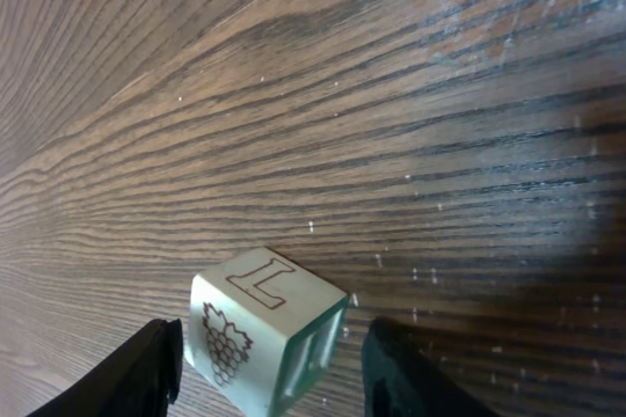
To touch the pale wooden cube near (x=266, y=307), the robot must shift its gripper 0.003 m to the right, 0.012 m up and 0.000 m back.
